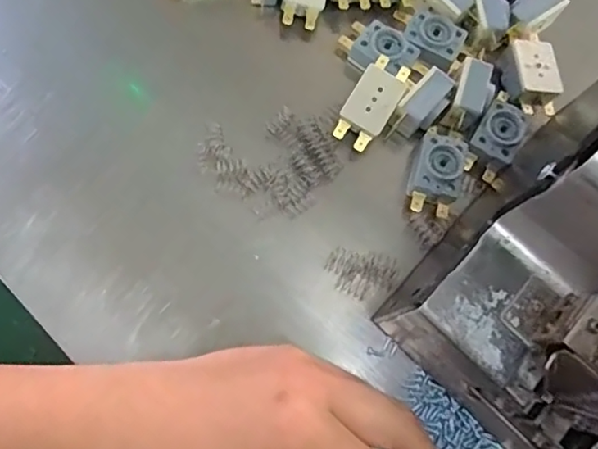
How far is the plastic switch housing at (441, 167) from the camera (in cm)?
32.5
